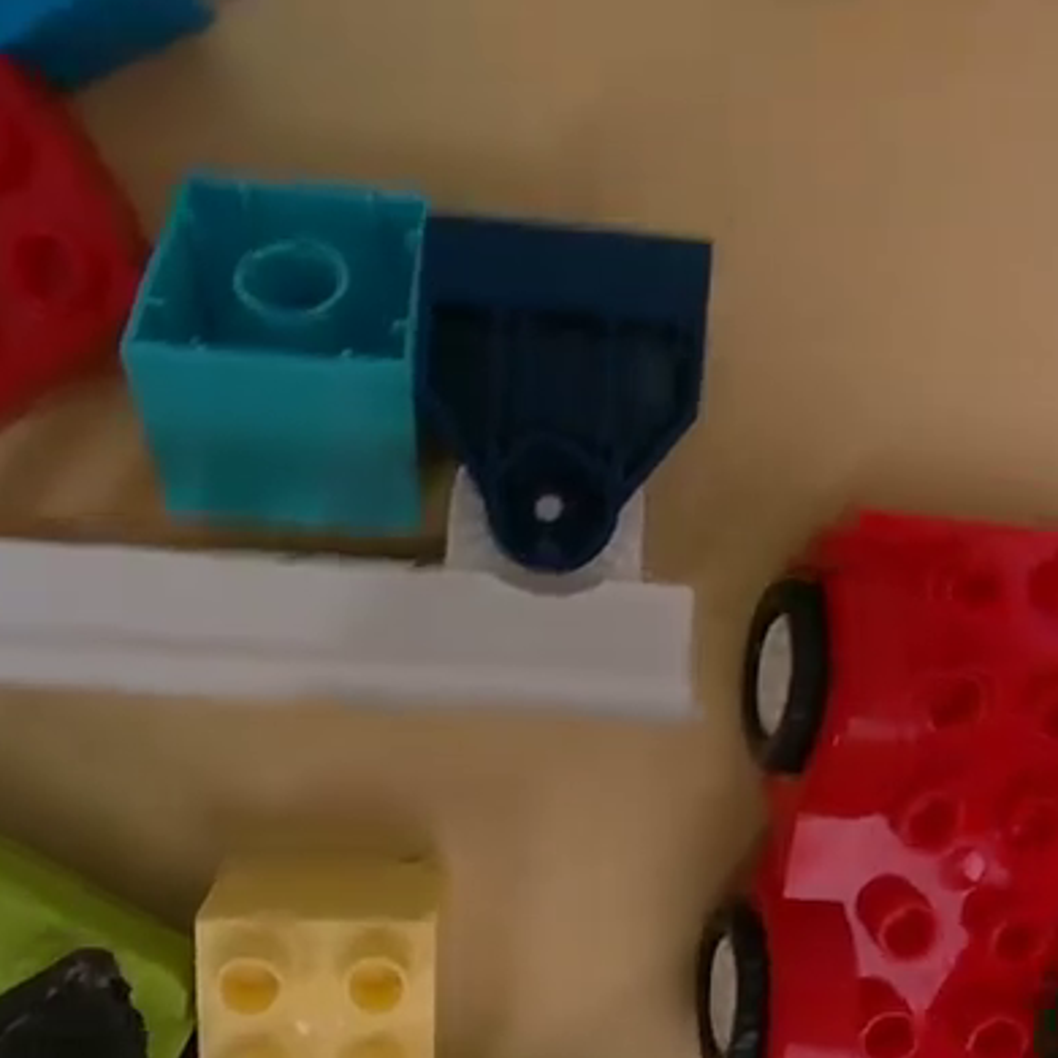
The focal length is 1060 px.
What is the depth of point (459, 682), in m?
0.116
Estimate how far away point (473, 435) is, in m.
0.119
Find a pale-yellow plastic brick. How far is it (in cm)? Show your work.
Pixel: (316, 1024)
Edge pixels: (199, 1014), (435, 1014)
Size in the image = 435 - 199 = 236 px
True size ~ 3.2 cm
Depth = focal length * true size / size in the image = 1060 * 3.2 / 236 = 14.4 cm
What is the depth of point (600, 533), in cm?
11.9
